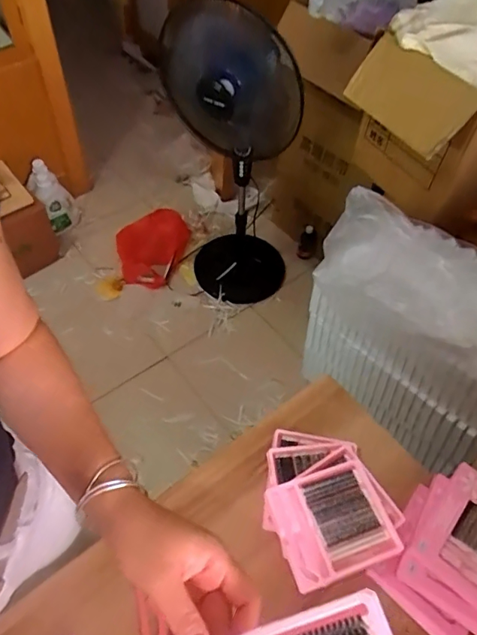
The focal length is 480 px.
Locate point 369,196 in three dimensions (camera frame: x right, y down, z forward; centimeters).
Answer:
(26.5, -24.5, 96.7)

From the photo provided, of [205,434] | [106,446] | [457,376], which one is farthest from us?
[205,434]

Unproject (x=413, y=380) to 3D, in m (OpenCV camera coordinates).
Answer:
(0.424, 0.152, 1.170)

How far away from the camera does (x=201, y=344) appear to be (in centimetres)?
184.2

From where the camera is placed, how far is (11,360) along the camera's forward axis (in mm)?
426

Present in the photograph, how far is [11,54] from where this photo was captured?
1.765m

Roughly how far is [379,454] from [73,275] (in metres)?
1.534

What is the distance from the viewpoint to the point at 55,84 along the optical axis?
5.906ft

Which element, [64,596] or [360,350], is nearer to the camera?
[64,596]

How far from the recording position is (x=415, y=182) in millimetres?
1204

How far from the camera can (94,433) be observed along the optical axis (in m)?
0.410

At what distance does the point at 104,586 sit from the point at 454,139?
3.481 ft

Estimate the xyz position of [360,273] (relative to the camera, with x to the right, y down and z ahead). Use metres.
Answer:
(0.275, -0.100, 1.085)

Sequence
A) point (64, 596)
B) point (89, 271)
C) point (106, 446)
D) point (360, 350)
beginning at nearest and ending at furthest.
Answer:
1. point (106, 446)
2. point (64, 596)
3. point (360, 350)
4. point (89, 271)

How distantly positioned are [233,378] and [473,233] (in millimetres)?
918

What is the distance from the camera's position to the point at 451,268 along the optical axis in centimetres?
100.6

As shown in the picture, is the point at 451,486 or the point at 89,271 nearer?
the point at 451,486

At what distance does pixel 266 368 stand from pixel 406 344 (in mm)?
723

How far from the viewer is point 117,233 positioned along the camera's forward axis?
2042 millimetres

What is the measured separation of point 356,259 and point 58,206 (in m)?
1.405

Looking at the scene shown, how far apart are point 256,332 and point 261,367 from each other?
14.7cm

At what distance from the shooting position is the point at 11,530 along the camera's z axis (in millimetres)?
485

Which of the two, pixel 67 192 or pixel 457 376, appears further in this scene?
pixel 67 192
